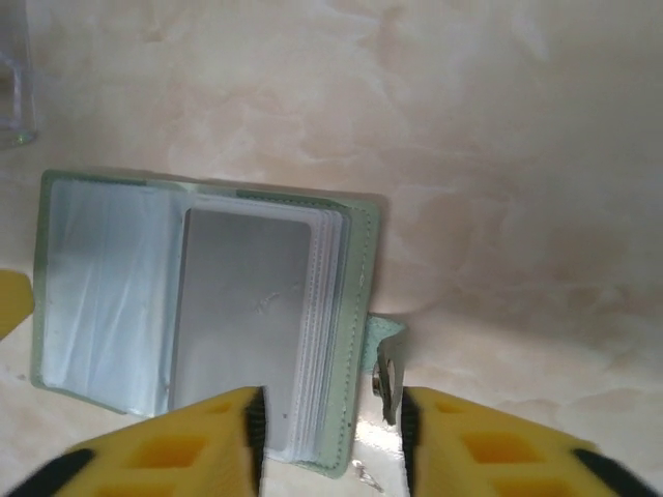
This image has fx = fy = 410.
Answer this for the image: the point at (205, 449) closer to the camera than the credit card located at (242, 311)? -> yes
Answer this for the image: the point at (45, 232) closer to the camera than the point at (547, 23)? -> no
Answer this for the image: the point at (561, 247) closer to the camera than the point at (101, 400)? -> yes
